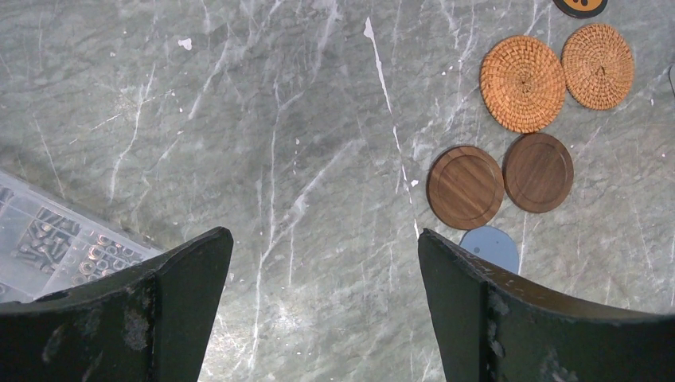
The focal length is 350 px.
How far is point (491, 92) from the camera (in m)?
0.37
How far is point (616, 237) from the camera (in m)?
0.41
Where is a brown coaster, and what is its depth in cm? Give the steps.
Location: (465, 182)
Edges: (465, 146), (465, 229)
Size in the image = 229 - 146 = 83 px
Actual size ≈ 8.9 cm
Depth = focal length × actual size / size in the image = 350 × 8.9 / 83 = 37.5 cm
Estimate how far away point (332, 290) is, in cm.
34.7
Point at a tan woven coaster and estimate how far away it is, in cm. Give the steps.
Location: (521, 71)
Edges: (522, 36), (522, 132)
Size in the image = 132 - 36 = 96 px
Actual size ≈ 10.7 cm
Depth = focal length × actual size / size in the image = 350 × 10.7 / 96 = 39.0 cm
